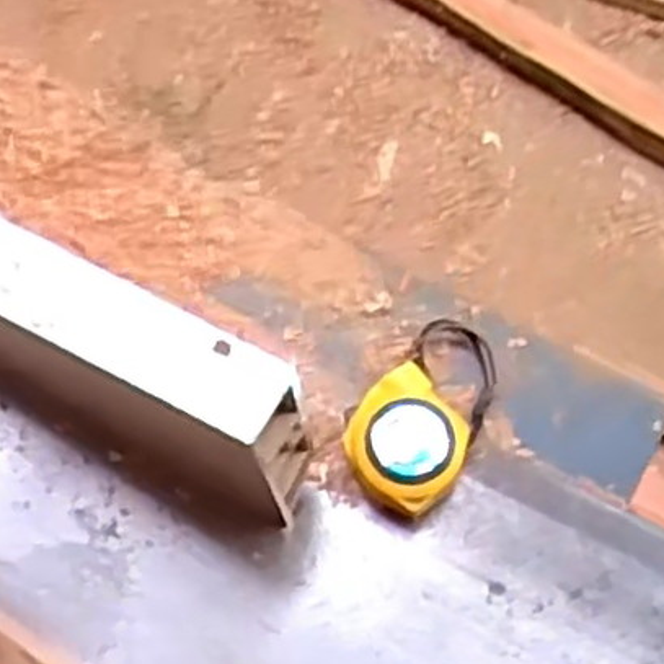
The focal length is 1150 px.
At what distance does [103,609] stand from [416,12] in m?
1.145

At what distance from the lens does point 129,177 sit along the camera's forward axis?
59.3 cm

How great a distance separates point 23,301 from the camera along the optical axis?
42.6 centimetres

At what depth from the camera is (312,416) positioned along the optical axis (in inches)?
22.09

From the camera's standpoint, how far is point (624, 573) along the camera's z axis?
0.523 metres

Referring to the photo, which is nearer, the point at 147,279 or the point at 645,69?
the point at 147,279

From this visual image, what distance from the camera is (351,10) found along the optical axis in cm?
152.2

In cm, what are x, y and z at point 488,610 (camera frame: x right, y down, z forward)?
(7.3, 13.0, 52.3)

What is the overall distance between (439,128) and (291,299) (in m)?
0.919

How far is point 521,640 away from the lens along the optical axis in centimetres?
51.7

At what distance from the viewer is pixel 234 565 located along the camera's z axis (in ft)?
1.778

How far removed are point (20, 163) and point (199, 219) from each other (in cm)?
9.7

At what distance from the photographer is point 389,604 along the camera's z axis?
52.7 cm

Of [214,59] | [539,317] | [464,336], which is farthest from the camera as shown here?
[214,59]

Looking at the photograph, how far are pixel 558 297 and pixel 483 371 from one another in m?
0.825

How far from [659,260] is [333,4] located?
0.538 meters

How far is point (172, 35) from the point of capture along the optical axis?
1.556 meters

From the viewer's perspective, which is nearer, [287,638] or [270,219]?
[287,638]

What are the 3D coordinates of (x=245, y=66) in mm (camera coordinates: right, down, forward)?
(-108, -336, 1502)

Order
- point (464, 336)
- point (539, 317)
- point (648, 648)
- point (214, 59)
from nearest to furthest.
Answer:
1. point (648, 648)
2. point (464, 336)
3. point (539, 317)
4. point (214, 59)

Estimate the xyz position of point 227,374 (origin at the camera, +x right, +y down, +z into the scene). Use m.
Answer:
(-0.037, 0.015, 0.414)

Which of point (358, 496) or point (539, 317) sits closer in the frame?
point (358, 496)

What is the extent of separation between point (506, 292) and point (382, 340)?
82.8 centimetres
